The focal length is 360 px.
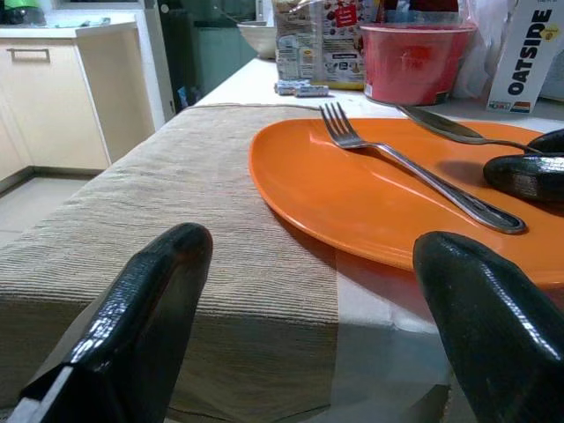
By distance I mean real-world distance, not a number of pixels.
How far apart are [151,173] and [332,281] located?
6.42 inches

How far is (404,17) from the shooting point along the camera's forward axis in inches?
18.75

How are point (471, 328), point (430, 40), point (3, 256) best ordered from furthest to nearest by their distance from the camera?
1. point (430, 40)
2. point (3, 256)
3. point (471, 328)

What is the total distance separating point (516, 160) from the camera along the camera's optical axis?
0.704ft

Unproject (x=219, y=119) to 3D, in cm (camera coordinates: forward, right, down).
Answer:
(37.2, -6.9, -9.6)

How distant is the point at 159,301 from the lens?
0.07 m

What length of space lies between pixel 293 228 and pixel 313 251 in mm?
22

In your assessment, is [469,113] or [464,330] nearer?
[464,330]

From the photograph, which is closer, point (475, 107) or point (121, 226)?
point (121, 226)

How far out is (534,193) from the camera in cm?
20.6

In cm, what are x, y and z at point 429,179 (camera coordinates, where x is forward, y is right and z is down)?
(22.7, 9.1, -2.1)

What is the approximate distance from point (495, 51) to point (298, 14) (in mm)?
243

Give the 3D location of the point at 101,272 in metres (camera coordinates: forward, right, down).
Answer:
(0.165, -0.086, 0.028)

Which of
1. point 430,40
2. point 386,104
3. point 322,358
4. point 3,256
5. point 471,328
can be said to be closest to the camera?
point 471,328

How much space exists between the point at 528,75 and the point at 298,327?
379 millimetres

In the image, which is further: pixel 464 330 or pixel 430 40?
pixel 430 40

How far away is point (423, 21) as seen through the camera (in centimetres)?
46.5

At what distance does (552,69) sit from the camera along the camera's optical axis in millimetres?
402

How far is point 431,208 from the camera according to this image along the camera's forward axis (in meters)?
0.21

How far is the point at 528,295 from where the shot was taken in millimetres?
65

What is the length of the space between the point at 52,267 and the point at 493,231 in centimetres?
22.1

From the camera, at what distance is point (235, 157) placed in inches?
11.17

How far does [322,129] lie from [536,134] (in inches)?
6.47
